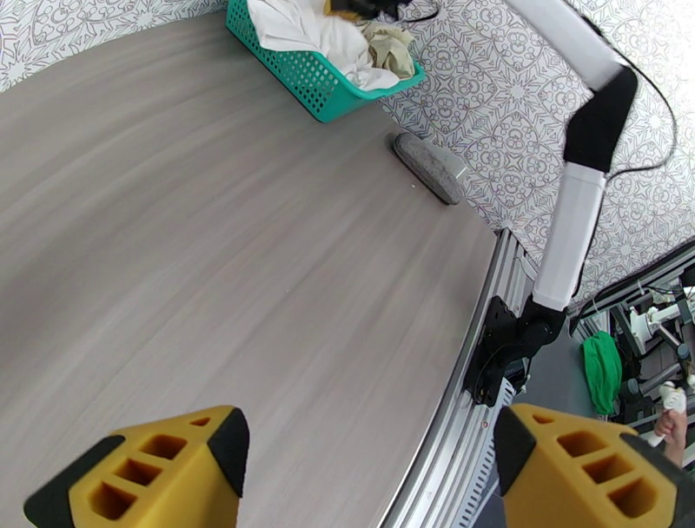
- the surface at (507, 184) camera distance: 731 millimetres
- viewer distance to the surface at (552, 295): 434 millimetres
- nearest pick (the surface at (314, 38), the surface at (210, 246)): the surface at (210, 246)
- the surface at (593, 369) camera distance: 784 millimetres
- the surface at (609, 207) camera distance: 658 millimetres
